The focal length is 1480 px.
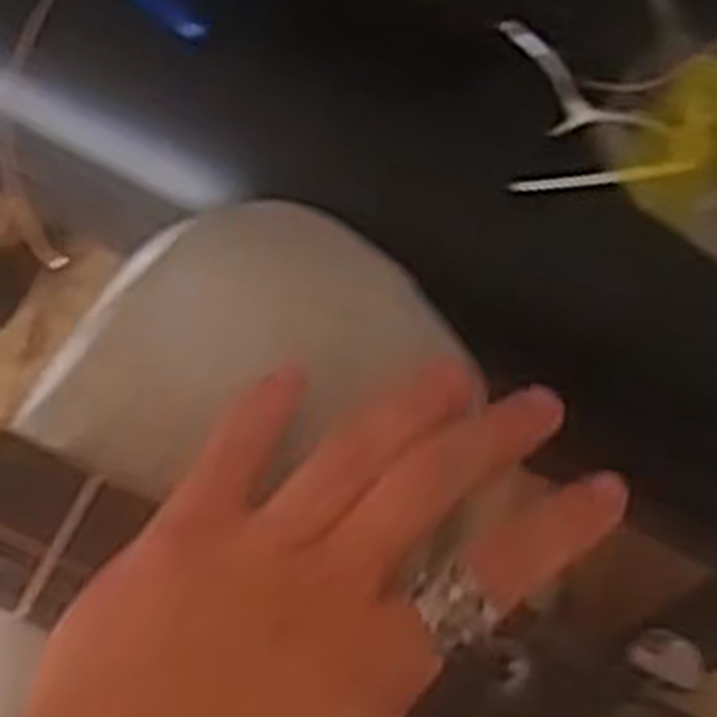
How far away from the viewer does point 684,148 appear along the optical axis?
19.91 inches

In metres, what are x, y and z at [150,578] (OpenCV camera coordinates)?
(-0.052, 0.055, 0.370)

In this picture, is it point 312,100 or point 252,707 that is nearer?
point 252,707

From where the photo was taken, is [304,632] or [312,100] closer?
[304,632]

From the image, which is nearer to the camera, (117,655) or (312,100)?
(117,655)

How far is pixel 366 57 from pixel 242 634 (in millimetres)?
278

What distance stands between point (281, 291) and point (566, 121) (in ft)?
0.401

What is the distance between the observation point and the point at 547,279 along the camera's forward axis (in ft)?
1.919

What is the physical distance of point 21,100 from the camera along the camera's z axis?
540 millimetres

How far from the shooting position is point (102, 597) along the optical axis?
37.5cm

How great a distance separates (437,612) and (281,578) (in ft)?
0.130

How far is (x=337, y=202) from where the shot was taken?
57.5 cm

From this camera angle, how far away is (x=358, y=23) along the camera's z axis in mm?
569

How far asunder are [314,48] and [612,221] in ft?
0.439

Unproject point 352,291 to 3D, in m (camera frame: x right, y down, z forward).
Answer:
(-0.002, -0.021, 0.460)

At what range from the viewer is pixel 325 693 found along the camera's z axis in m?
0.364

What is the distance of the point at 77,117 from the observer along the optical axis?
1.783 feet

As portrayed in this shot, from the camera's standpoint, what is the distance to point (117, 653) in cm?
36.0

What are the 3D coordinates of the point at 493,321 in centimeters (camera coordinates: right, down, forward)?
(5.3, -1.5, 58.8)

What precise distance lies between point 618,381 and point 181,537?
0.253 m
